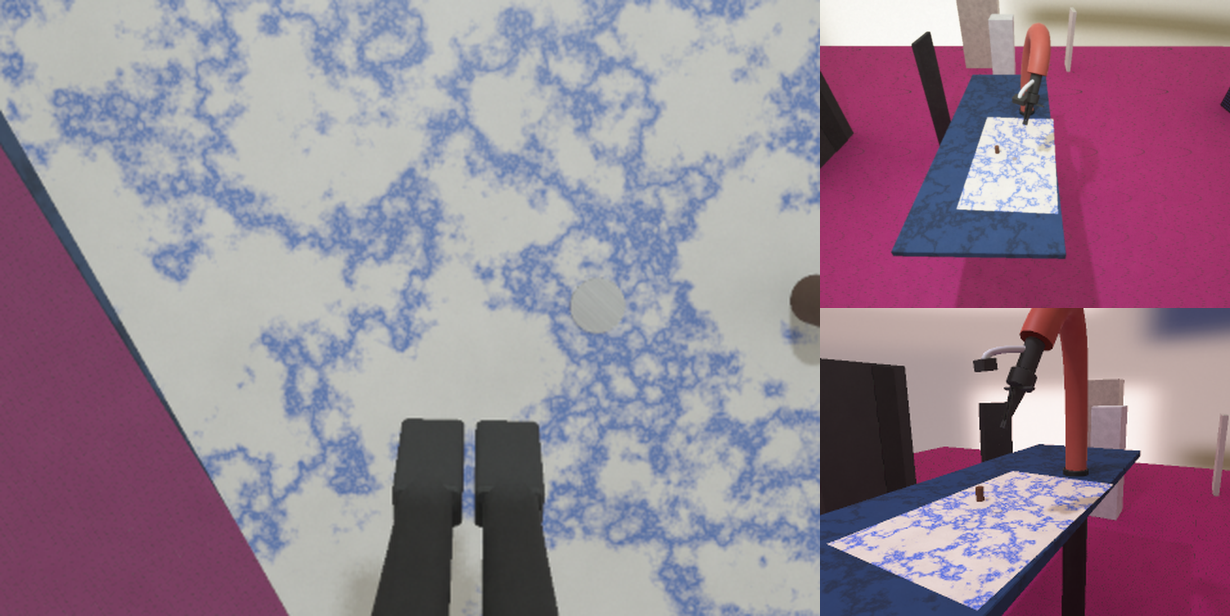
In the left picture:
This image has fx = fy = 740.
Comparing pixel x=105, y=615 with the coin at x=598, y=306, the nearer to the camera is the coin at x=598, y=306.
Measured in 3D, the distance from the coin at x=598, y=306 to pixel x=296, y=117 is 149 millimeters.
The z-distance from the camera to pixel x=547, y=464 is 326 millimeters.
From the look of it, pixel x=296, y=117 is 314 millimeters from the camera.
Measured from the camera, pixel x=721, y=281 is 310 millimeters away.
From where the picture was taken, pixel x=760, y=526 is about 324 millimeters away.
The camera sees pixel x=749, y=100 at a depth of 300 millimeters.
